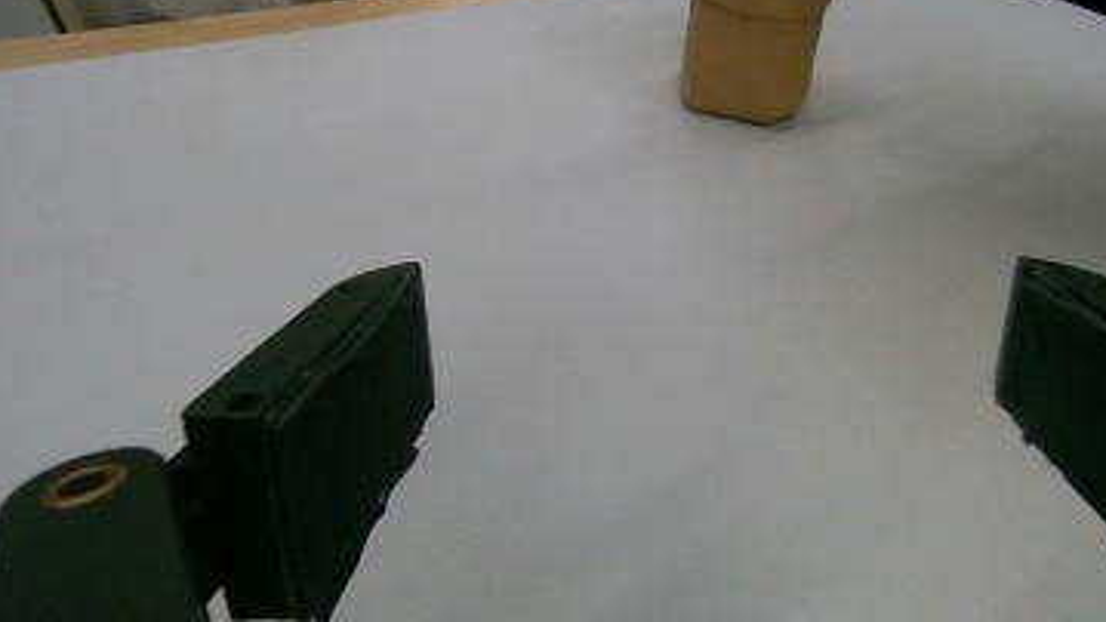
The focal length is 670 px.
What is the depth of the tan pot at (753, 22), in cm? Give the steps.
True size ~ 6.0 cm
Edges: (690, 11), (817, 35)
Size in pixels = sqrt((817 - 690)**2 + (35 - 11)**2) = 129 px
Distance from the camera = focal length * true size / size in pixels = 670 * 6.0 / 129 = 31.2 cm
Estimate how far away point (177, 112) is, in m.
0.305
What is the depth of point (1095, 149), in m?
0.350
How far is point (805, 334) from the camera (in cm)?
23.0
